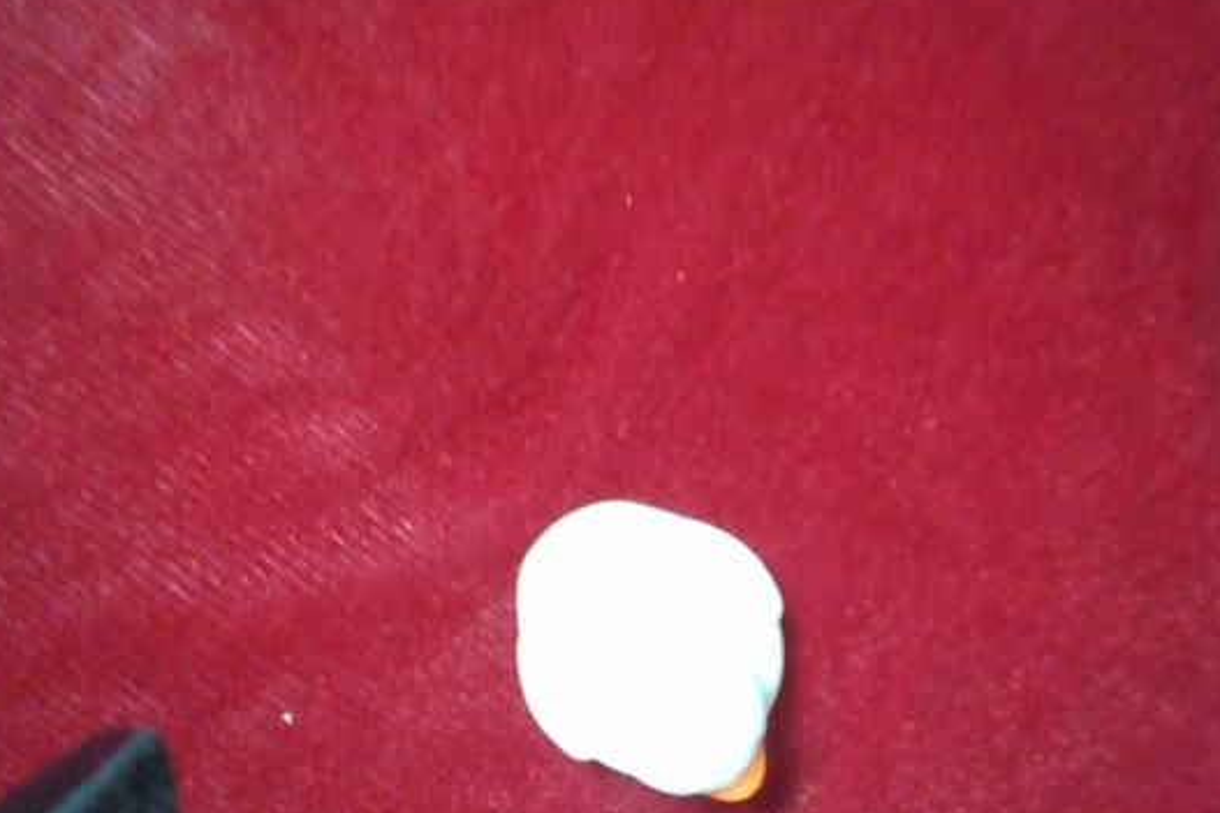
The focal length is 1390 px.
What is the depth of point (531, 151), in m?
0.253
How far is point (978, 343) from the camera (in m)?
0.256
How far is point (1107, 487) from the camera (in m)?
0.258
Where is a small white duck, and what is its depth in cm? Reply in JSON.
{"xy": [647, 677], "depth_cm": 22.2}
